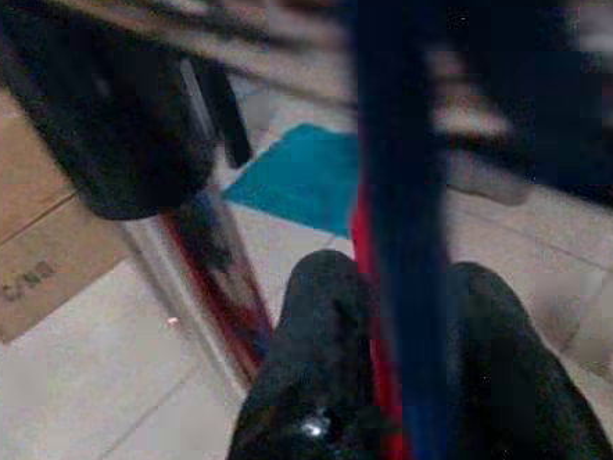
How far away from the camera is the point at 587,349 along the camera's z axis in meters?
0.904

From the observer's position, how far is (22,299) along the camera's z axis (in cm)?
114.6

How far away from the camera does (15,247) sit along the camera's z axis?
3.597ft

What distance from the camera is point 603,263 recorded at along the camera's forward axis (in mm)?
1010

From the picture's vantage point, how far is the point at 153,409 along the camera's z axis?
100.0cm

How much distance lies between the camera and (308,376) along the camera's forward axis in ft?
0.209
